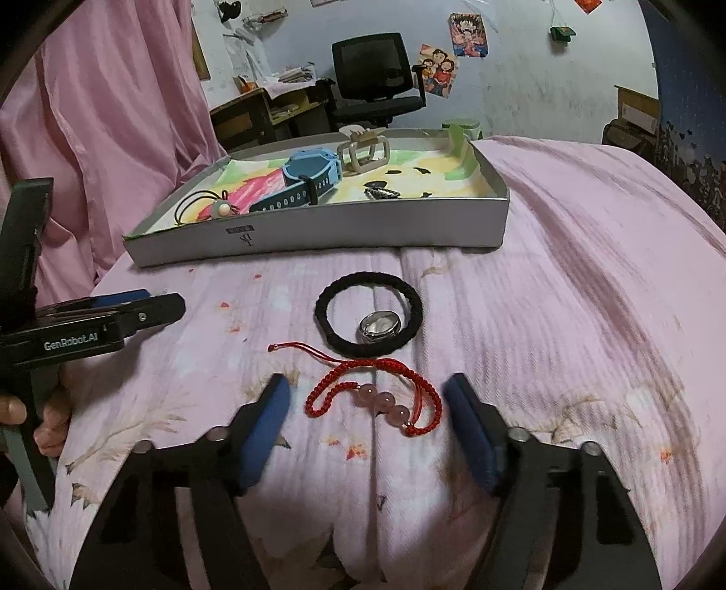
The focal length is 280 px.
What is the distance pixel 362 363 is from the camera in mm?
117

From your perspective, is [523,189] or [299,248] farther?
[523,189]

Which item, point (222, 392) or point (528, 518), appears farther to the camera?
point (222, 392)

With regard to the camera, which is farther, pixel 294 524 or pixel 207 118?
pixel 207 118

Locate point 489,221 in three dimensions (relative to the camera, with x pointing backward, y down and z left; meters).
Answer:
(-0.154, -0.052, -0.076)

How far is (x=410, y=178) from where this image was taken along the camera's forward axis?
25.6cm

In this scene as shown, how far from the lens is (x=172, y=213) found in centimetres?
26.6

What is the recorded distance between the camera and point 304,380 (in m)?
0.117

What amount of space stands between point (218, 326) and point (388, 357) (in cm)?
10.2

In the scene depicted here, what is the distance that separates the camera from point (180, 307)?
0.508 feet

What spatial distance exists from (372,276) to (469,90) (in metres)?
2.045

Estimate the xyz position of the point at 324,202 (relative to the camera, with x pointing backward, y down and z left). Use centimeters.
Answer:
(-23.3, -9.2, 3.6)

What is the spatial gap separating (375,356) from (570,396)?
8.7 centimetres

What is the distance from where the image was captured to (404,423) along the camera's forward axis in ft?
0.308

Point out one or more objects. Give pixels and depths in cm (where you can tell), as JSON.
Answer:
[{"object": "silver ring", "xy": [380, 326]}, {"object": "black hair tie", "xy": [324, 312]}, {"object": "office chair", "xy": [371, 76], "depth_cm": 126.9}]

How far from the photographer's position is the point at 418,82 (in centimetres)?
118.0

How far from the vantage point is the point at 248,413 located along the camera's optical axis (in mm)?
82

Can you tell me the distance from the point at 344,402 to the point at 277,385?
27 millimetres
